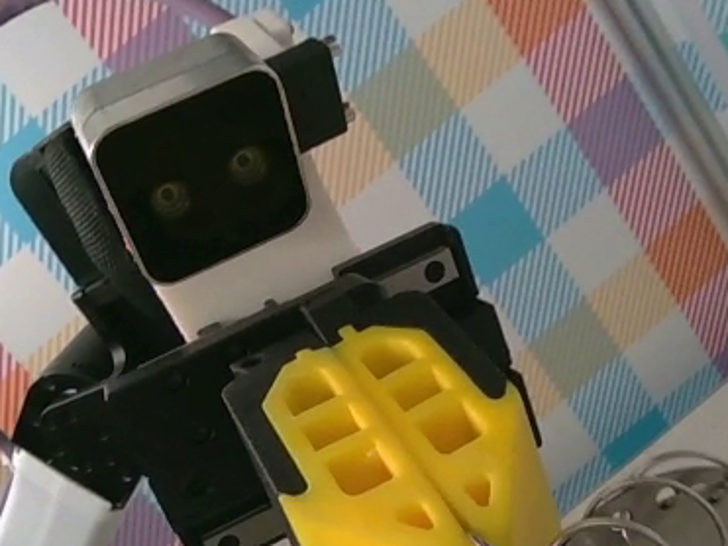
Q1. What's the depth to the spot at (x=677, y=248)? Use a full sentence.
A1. Relative to the camera, the spot at (x=677, y=248) sits at a depth of 0.943m.

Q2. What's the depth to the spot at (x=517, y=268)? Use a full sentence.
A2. The spot at (x=517, y=268) lies at roughly 0.890m from the camera.

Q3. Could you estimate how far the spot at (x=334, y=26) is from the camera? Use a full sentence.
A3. The range from the camera to the spot at (x=334, y=26) is 0.795m.

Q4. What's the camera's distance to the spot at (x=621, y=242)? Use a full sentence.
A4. The range from the camera to the spot at (x=621, y=242) is 0.921m.

